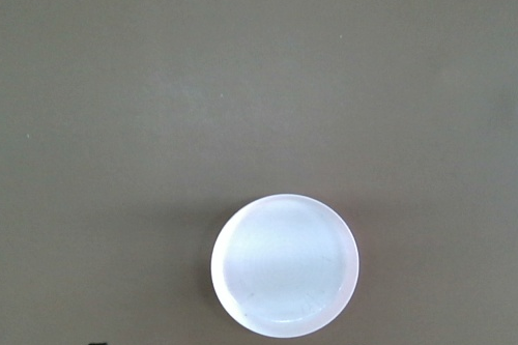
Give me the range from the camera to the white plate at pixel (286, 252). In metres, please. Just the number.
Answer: 0.515
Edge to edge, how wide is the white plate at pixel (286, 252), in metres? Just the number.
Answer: 0.184
